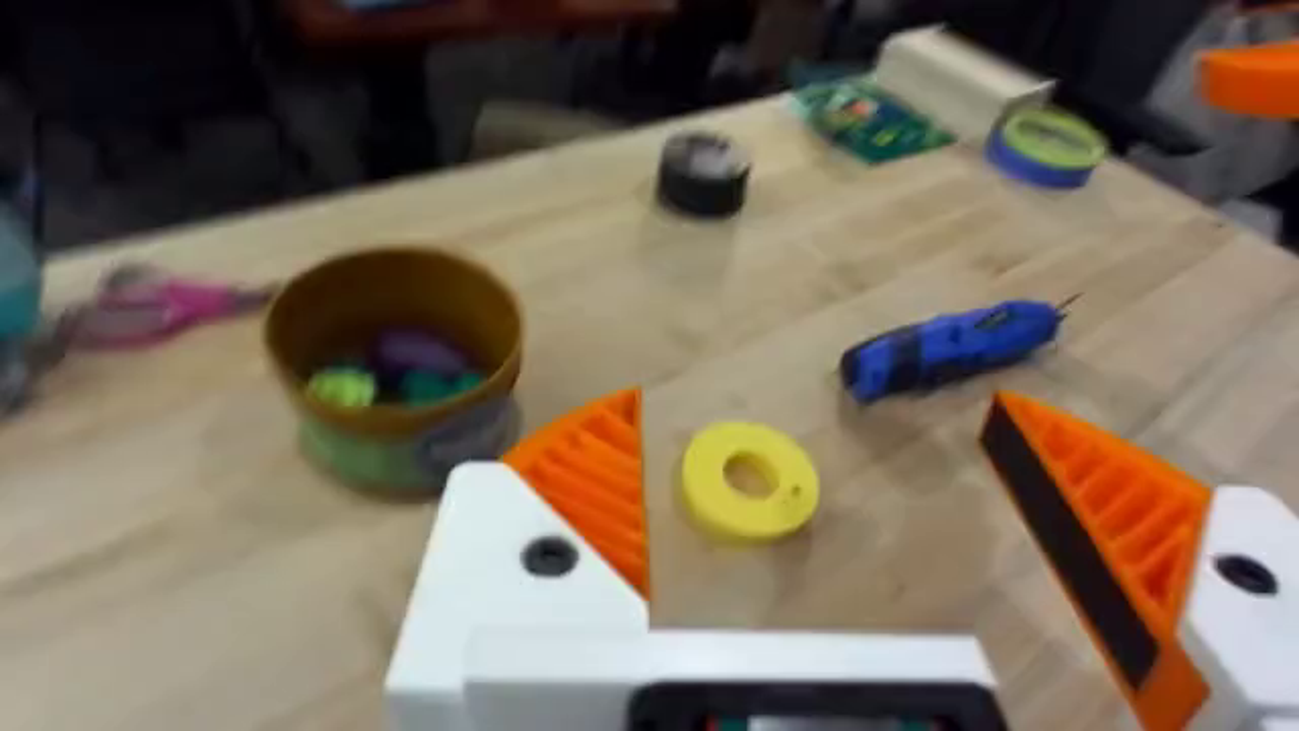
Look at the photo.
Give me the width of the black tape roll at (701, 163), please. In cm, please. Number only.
7.8
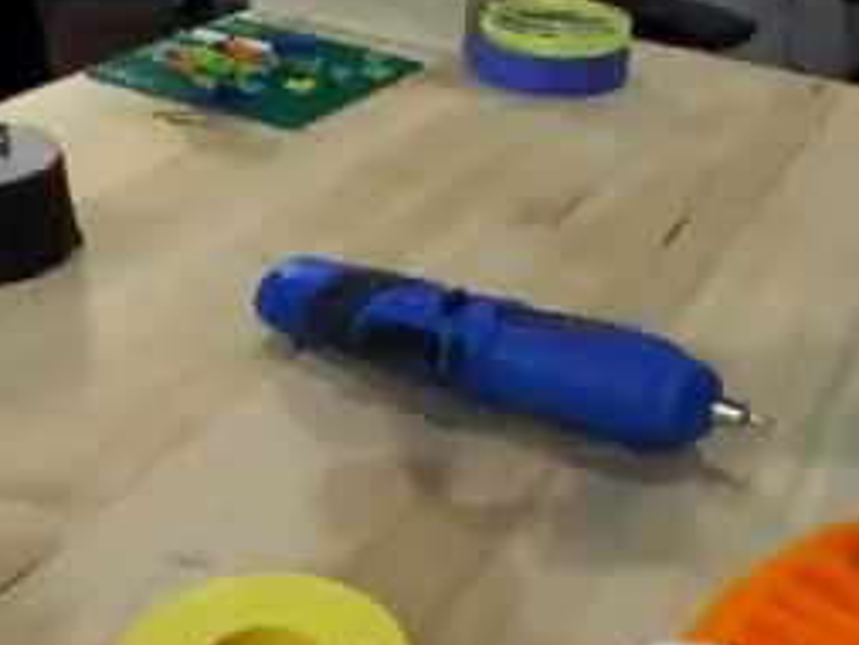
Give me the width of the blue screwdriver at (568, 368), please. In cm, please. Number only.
4.3
